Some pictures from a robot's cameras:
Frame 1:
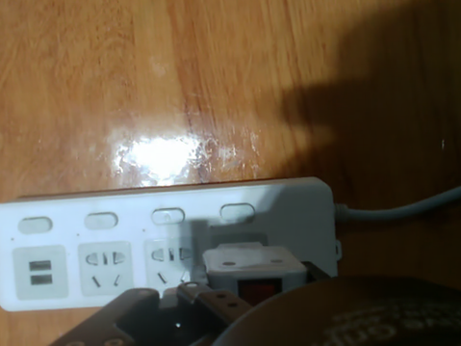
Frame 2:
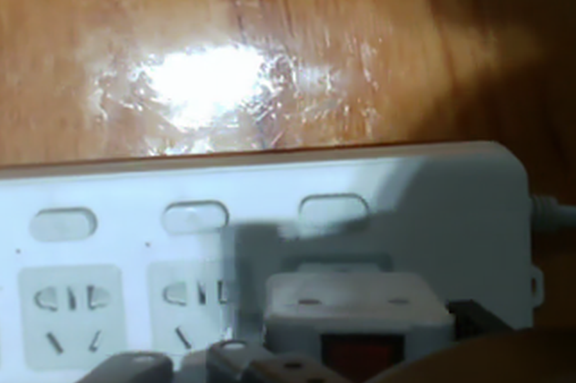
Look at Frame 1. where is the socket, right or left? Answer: left
